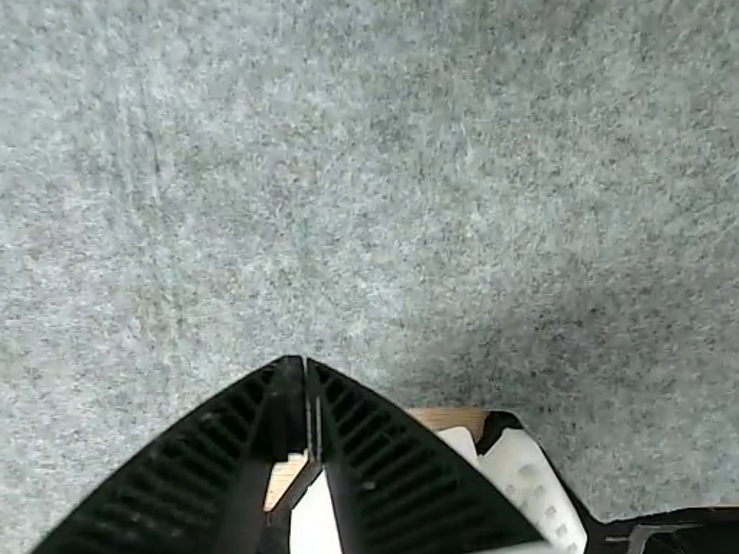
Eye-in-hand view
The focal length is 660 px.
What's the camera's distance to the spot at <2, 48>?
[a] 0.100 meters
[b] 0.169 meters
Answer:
[b] 0.169 meters
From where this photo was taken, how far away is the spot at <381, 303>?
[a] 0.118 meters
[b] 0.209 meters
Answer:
[b] 0.209 meters
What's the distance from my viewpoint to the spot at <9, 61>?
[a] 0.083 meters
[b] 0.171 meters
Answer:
[b] 0.171 meters
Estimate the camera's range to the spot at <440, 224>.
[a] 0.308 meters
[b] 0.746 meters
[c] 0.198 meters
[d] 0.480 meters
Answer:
[c] 0.198 meters
